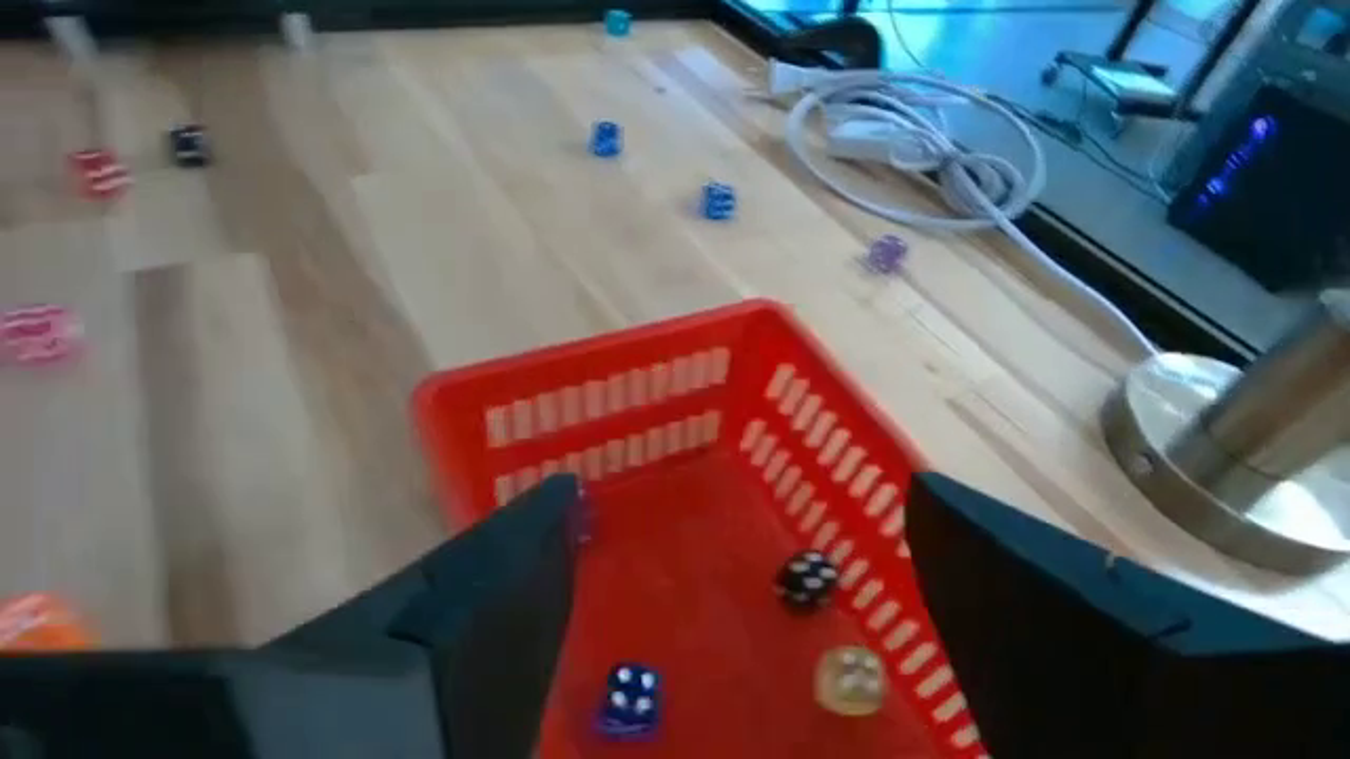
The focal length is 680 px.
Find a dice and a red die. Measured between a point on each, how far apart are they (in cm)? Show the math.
Dice: at (808, 576), depth: about 19.5 cm
Red die: at (39, 327), depth: about 21.8 cm
Offset in the image plane: about 25.5 cm
Depth offset = 21.8 - 19.5 = 2.3 cm
Straight-line distance = sqrt(offset in the image plane^2 + depth offset^2) = sqrt(25.5^2 + 2.3^2) = 25.6 cm
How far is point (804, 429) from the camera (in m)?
0.209
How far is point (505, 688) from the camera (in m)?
0.073
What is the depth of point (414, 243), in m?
0.294
